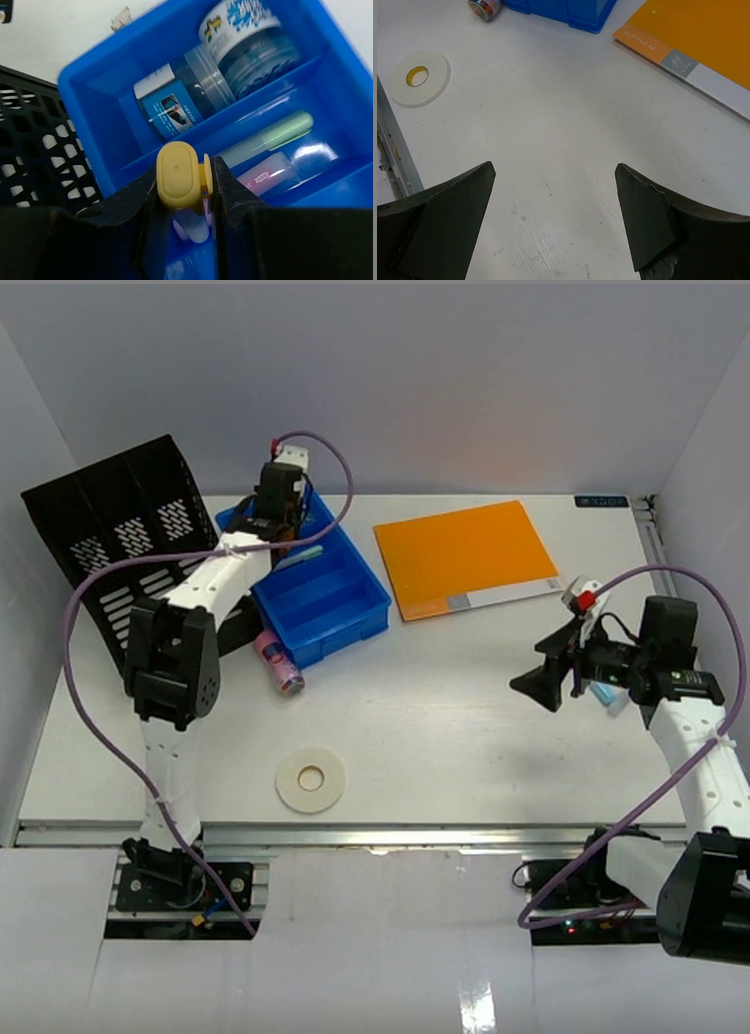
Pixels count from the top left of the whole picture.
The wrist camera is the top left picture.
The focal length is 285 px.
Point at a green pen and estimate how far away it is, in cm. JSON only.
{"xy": [273, 135], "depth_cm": 24.2}
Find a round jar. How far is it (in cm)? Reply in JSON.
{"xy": [255, 40], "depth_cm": 20.9}
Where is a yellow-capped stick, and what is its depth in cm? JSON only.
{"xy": [181, 173], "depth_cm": 9.4}
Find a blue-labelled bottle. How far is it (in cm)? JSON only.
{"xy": [168, 102], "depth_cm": 22.0}
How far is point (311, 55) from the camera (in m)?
0.21
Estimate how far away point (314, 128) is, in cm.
25.1
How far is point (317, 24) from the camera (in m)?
0.18
